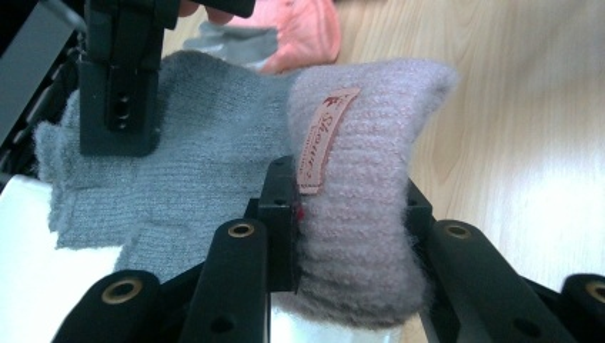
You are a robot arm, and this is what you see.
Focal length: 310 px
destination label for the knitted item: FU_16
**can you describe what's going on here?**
black gripper parts are around a fuzzy, pinkish-grey knitted item with a pink tag on it. grey knitted fabric lies to the left, and there's a coral-pink and grey fabric item near the top. it's all over a pale wood-look surface, with something white at the lower left.

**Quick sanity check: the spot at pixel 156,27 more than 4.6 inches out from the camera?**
no

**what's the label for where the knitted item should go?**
the knitted item should go to FU_16.

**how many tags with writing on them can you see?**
there's one tag with writing on it.

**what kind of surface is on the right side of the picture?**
it's a light, shiny surface with a wood-grain look.

